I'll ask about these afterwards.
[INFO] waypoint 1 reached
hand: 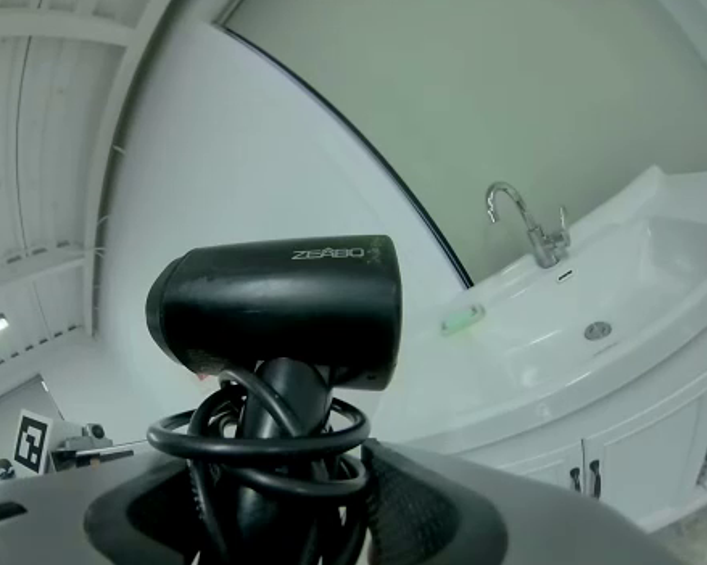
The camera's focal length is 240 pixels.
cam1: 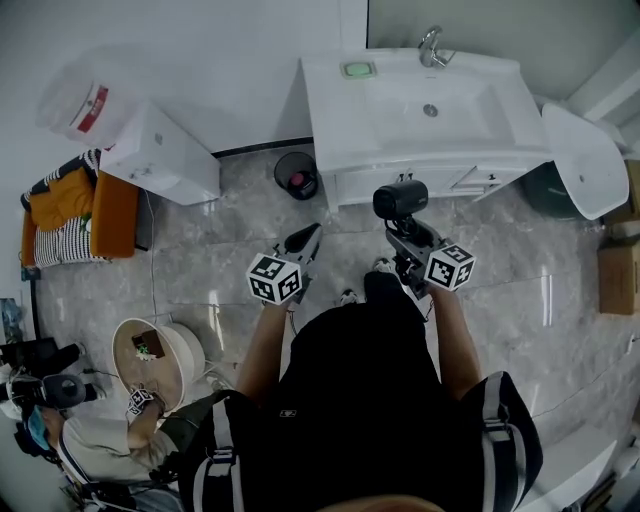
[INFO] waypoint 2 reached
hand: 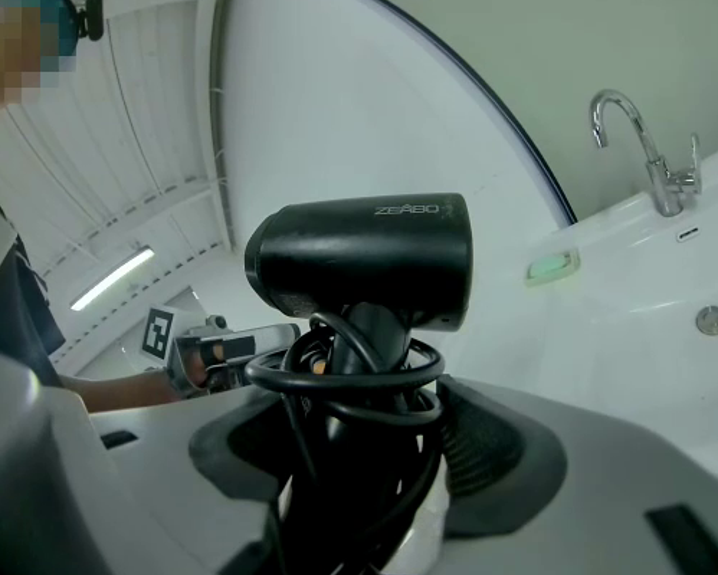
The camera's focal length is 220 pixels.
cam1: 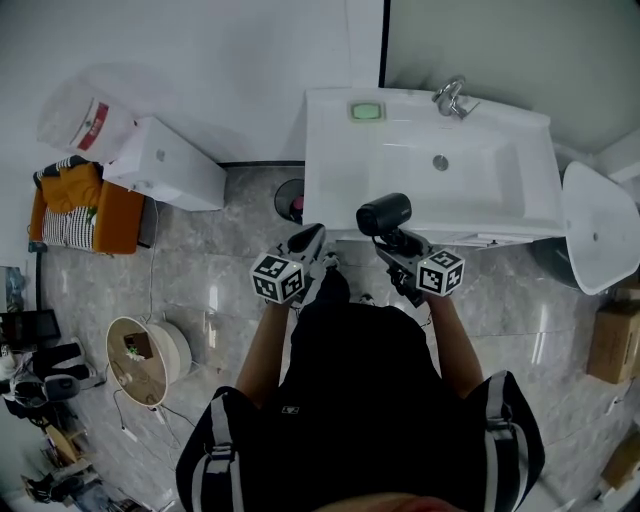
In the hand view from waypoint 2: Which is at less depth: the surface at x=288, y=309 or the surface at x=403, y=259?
the surface at x=403, y=259
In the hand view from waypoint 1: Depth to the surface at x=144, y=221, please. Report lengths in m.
1.166 m
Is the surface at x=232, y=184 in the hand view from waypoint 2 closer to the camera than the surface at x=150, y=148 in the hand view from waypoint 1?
no
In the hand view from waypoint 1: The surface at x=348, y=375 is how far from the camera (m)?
0.104 m
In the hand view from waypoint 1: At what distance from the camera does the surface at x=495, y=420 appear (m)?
0.353 m
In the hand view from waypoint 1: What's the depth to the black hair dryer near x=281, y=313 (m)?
0.095 m
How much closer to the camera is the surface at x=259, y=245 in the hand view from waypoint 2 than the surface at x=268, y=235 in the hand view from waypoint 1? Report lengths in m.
0.799 m
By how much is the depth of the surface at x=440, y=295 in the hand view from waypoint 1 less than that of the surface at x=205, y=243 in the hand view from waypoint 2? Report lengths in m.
2.306 m
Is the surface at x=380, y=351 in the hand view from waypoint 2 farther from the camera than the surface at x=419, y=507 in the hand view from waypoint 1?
yes
